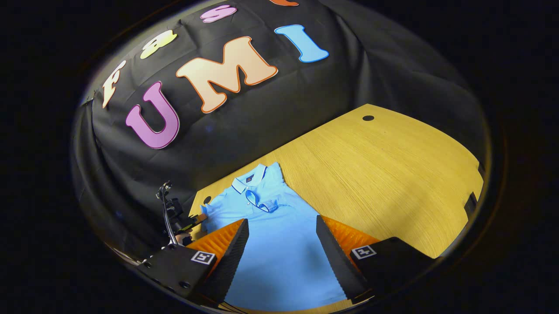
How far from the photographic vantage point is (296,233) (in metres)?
0.286

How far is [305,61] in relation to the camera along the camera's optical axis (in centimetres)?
46.8

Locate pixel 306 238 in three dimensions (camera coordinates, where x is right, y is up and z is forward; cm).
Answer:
(5.9, -19.8, 26.5)

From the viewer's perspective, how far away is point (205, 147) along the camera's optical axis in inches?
22.45

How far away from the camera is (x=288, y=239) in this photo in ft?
0.924

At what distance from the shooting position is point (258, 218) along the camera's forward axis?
0.370 m

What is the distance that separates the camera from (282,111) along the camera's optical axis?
57.4 cm

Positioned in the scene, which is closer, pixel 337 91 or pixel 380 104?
pixel 337 91

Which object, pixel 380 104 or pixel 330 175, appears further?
pixel 380 104

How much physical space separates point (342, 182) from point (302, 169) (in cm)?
15.3

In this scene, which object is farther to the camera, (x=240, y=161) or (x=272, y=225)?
(x=240, y=161)

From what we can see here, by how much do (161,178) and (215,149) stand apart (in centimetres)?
38.5

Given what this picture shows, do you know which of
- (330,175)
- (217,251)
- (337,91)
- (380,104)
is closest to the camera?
(217,251)

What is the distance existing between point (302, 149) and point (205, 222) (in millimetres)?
522

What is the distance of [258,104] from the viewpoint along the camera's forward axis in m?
0.533

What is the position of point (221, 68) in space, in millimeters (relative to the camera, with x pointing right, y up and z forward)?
(-233, 419, 410)

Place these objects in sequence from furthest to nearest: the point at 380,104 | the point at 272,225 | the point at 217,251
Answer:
the point at 380,104, the point at 272,225, the point at 217,251

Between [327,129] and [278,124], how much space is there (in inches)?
8.89

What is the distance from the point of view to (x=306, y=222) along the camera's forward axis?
0.300 meters

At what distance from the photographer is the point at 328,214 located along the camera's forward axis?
0.294m

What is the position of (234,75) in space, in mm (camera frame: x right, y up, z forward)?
(-182, 386, 442)

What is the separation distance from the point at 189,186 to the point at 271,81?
2.385 ft

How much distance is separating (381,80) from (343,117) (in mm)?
483
